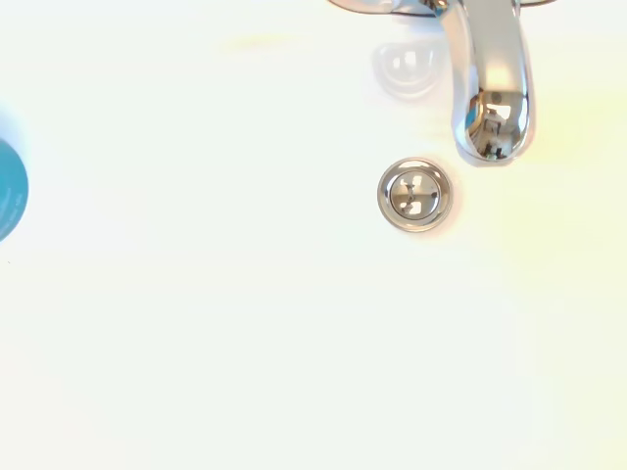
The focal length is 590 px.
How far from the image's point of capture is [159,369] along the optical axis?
482 millimetres

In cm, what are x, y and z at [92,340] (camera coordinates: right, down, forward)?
(-18.7, 8.3, 48.4)

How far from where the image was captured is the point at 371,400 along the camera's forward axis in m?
0.479

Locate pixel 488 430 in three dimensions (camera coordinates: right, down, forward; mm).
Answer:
(134, 155, 477)

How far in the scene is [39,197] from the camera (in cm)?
49.1

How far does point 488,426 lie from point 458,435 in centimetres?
2.5

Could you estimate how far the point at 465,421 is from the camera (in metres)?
0.478

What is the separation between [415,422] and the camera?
0.477 meters

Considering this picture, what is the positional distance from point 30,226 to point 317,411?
28.1cm

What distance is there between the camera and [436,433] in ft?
1.564

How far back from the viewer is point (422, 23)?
0.499 meters

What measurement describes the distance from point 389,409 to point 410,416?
0.060 feet

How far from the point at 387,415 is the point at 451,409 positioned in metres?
0.052

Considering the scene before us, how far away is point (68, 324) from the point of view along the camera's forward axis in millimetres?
485
